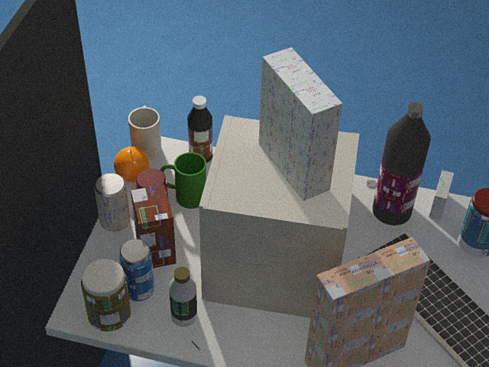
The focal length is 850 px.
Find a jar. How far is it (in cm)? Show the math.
Location: (105, 295)
Endpoints: (84, 299), (128, 290)
Apparent size = √((128 − 84)² + (299 − 290)²) = 45 px
True size ≈ 8.3 cm
Depth = focal length × true size ÷ apparent size = 850 × 8.3 ÷ 45 = 156.8 cm
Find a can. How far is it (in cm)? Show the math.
Location: (112, 202)
Endpoints: (108, 173), (116, 231)
Apparent size = √((116 − 108)² + (231 − 173)²) = 59 px
True size ≈ 13.1 cm
Depth = focal length × true size ÷ apparent size = 850 × 13.1 ÷ 59 = 188.7 cm
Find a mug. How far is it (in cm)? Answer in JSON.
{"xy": [188, 183], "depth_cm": 182.6}
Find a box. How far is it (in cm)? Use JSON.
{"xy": [366, 306], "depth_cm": 146.5}
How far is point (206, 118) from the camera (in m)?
1.889
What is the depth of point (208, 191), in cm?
153.6
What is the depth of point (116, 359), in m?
2.577
